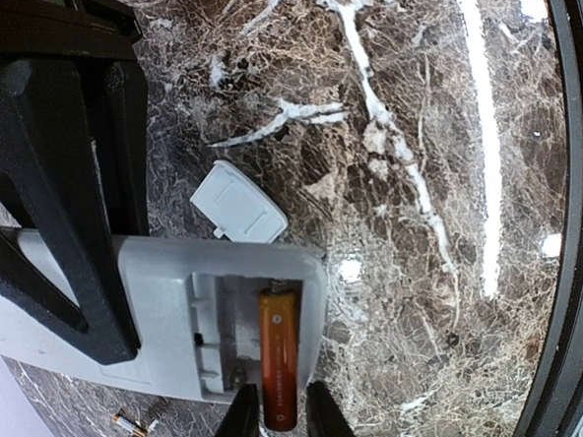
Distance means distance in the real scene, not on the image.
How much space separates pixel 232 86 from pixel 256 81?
0.013 meters

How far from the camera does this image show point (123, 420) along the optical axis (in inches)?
11.73

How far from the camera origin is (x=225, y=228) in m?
0.183

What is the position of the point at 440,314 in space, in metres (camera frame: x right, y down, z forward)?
(0.082, 0.052, 0.167)

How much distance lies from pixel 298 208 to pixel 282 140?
3.5 cm

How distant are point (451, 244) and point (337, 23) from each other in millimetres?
118

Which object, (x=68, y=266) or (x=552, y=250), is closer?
(x=68, y=266)

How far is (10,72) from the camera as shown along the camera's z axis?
0.038m

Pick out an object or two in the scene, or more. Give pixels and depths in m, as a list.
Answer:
- white remote control [166, 285]: 0.077 m

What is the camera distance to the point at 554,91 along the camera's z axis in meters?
0.117

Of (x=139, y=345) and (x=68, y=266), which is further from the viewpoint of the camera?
(x=139, y=345)

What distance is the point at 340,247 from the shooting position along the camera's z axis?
171 millimetres

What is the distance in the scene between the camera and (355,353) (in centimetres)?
18.9

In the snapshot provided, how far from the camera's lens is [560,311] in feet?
0.480

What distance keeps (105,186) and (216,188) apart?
0.091 metres

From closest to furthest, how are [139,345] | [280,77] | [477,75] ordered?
[139,345] < [477,75] < [280,77]

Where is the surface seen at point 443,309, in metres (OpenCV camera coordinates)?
(0.082, 0.049, 0.166)

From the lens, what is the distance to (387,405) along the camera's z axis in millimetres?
197
